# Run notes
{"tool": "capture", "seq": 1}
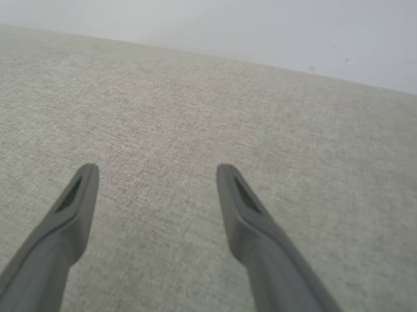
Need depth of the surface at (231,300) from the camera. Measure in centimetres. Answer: 10.2
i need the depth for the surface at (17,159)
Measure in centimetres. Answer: 14.2
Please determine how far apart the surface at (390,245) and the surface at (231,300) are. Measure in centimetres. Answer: 7.1
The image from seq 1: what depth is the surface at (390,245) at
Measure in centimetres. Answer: 13.0
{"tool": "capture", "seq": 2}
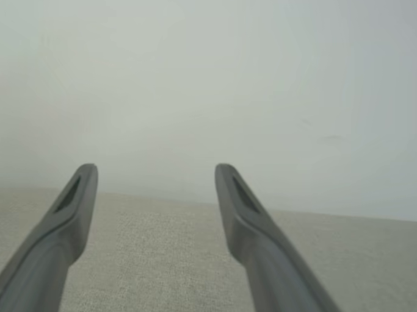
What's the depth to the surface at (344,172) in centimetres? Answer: 59.7
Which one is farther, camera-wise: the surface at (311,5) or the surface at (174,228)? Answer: surface at (311,5)
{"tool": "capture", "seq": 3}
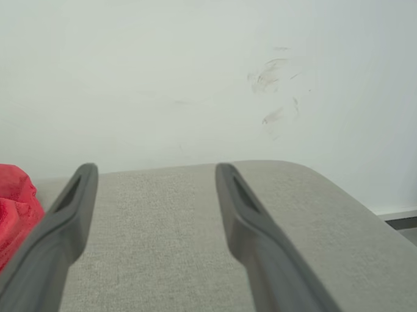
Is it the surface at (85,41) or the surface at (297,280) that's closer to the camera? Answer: surface at (297,280)
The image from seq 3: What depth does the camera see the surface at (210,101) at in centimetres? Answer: 63.2
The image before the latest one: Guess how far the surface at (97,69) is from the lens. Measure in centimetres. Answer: 55.6
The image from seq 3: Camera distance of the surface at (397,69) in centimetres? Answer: 72.4
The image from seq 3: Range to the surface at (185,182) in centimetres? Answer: 44.4
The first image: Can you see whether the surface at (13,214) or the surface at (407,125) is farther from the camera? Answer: surface at (407,125)
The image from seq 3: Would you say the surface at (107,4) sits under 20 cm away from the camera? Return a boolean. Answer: false
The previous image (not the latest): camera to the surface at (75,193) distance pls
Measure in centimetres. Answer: 8.6
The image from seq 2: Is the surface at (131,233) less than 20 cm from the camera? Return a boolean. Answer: false
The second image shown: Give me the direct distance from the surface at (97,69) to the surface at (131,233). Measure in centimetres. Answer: 35.1
